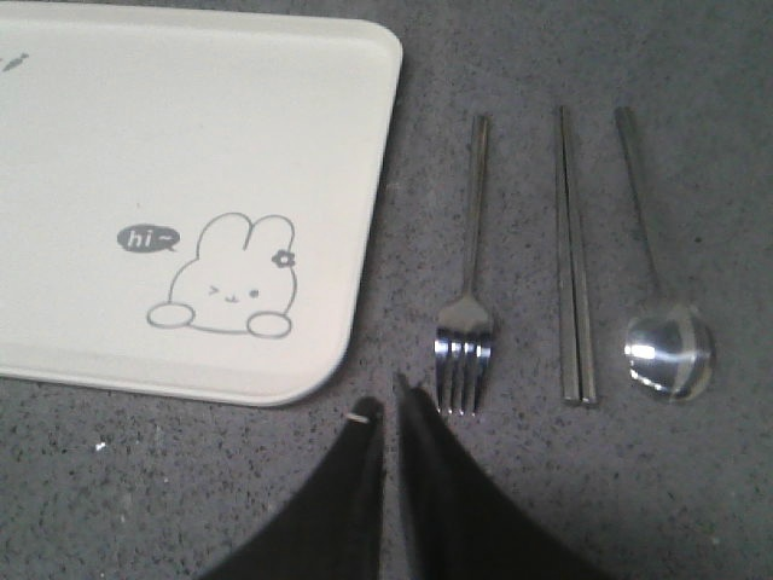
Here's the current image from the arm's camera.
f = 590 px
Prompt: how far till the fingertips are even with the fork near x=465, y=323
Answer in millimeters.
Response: 147 millimeters.

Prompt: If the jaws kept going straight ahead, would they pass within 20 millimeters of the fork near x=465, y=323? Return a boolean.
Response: False

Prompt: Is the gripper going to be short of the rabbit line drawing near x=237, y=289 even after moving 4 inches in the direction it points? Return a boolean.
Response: True

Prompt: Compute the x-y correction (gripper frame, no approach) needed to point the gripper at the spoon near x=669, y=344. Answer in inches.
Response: 4.8 inches to the right; 1.9 inches down.

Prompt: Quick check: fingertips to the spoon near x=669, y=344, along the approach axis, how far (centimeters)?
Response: 13.7 centimeters.

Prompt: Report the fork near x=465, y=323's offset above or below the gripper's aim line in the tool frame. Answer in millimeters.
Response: 44 millimeters down.

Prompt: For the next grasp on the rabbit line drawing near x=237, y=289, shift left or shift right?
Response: Left.

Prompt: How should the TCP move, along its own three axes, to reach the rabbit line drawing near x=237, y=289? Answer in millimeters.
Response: 74 millimeters to the left; 35 millimeters down; 167 millimeters forward.

